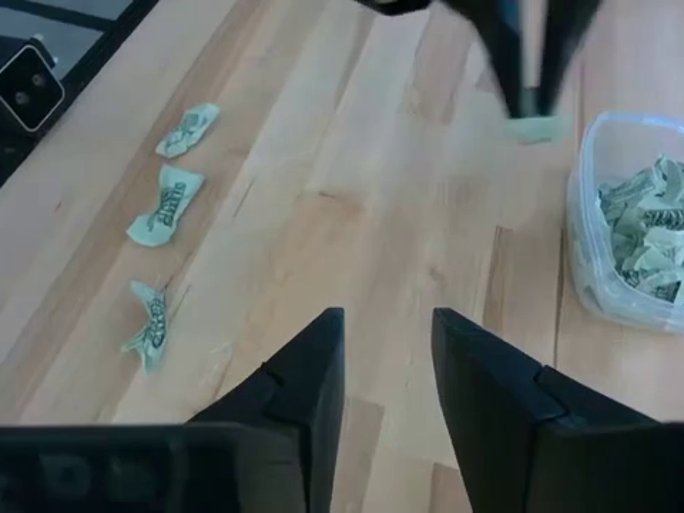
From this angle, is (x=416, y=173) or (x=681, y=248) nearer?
(x=681, y=248)

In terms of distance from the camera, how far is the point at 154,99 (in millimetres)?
345

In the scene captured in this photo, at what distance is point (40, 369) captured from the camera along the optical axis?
0.246 m

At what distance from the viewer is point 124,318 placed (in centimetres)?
26.2

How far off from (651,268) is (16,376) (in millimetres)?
349

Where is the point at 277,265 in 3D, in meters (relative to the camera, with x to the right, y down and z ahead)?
(-0.039, 0.005, 0.283)

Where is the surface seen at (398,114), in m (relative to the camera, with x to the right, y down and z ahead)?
(0.043, -0.107, 0.350)

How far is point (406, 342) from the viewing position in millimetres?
263

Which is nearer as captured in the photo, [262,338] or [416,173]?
[262,338]

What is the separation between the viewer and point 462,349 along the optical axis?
0.082 metres

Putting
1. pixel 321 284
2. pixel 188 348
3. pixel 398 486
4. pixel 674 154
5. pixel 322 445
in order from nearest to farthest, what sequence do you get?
pixel 322 445, pixel 398 486, pixel 188 348, pixel 321 284, pixel 674 154

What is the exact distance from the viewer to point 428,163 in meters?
0.328

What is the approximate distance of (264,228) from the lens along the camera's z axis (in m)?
0.295

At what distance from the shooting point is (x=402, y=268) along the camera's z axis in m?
0.285

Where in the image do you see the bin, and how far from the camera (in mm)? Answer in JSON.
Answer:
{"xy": [671, 220], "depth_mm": 272}

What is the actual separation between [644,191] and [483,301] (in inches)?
4.66

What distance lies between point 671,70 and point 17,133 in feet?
1.677

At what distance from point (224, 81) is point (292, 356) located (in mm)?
326
